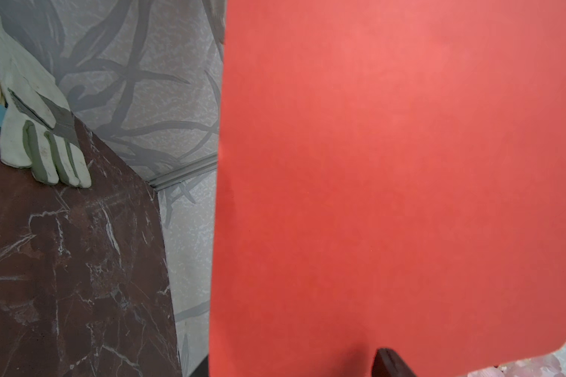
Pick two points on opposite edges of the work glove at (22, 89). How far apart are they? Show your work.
True span ≈ 25.3 cm
Edge pixels: (6, 33), (50, 184)
Apparent span = √((50 - 6)² + (184 - 33)²) = 157 px
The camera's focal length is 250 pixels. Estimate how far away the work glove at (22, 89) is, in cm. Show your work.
Distance = focal length · true span / apparent span = 250 · 25.3 / 157 = 40.3 cm
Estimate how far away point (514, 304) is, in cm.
12.6
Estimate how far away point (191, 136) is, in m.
0.727
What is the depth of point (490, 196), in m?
0.102
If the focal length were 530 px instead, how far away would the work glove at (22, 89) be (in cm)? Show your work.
Distance = focal length · true span / apparent span = 530 · 25.3 / 157 = 85.4 cm
